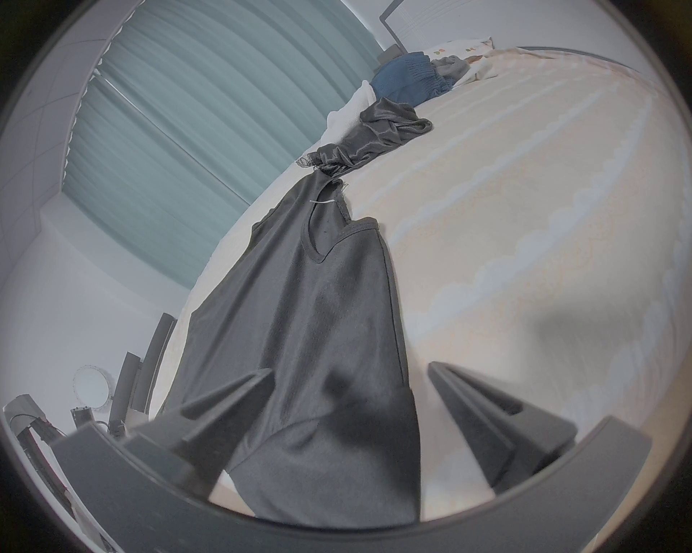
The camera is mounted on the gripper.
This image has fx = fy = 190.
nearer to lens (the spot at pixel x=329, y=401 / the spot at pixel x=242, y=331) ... the spot at pixel x=329, y=401
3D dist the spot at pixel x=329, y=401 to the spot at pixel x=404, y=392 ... 4cm
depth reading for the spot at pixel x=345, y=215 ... 21cm
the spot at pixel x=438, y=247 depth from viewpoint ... 12cm
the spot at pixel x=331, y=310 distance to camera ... 14cm
